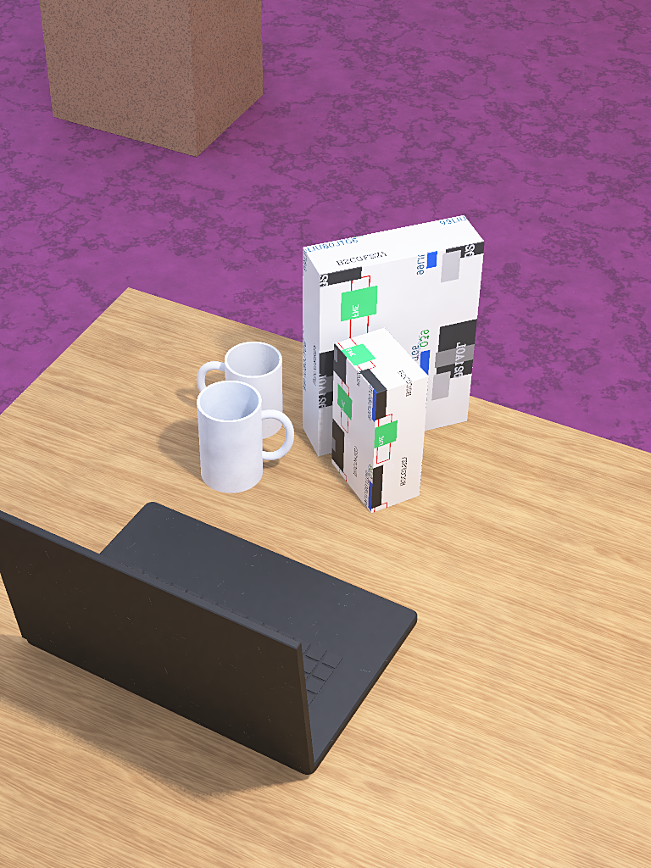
| depth reading for the box at pixel [401, 299] (m) | 1.70 |
| farther item, the mug at pixel [237, 439] vs the spot at pixel [97, 559] | mug at pixel [237, 439] |
| the laptop at pixel [203, 638] observed depth (m) | 1.38 |
